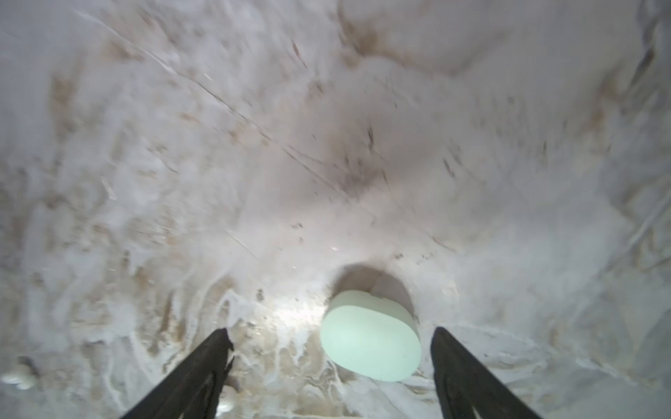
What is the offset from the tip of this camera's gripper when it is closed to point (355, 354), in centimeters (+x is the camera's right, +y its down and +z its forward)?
(1.5, 3.1, 4.4)

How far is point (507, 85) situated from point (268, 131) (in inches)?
5.47

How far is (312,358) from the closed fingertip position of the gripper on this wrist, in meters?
0.096

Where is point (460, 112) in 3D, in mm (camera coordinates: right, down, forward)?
(72, -50, 130)

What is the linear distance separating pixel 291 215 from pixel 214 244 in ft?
0.215

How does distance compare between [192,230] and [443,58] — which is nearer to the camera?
[443,58]

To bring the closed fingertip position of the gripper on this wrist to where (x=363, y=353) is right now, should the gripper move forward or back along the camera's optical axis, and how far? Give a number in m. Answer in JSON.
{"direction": "forward", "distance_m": 0.043}

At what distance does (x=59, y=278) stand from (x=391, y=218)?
297mm

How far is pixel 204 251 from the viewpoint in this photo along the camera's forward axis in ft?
0.582

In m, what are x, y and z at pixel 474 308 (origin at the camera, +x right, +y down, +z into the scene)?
(0.089, 0.059, 0.145)

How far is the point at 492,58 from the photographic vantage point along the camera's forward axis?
0.406ft

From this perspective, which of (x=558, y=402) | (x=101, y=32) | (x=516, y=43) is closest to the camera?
(x=516, y=43)

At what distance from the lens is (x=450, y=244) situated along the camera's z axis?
0.142 meters

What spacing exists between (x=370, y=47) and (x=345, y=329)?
154 mm

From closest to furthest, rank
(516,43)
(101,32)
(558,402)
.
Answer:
(516,43), (558,402), (101,32)

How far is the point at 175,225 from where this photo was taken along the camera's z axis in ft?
0.587

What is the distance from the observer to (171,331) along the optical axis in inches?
7.70

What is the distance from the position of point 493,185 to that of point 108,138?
10.60 inches

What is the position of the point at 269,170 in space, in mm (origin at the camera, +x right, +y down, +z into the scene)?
(-41, -23, 158)

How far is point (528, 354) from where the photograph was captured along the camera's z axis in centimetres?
14.3

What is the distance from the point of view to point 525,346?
0.142 metres

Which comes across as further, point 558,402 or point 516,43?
point 558,402

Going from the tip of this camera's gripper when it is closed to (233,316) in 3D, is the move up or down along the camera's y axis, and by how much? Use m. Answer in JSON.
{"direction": "down", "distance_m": 0.028}

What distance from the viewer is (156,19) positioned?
0.157 meters

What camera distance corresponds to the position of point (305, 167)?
152mm

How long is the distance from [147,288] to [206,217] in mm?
85
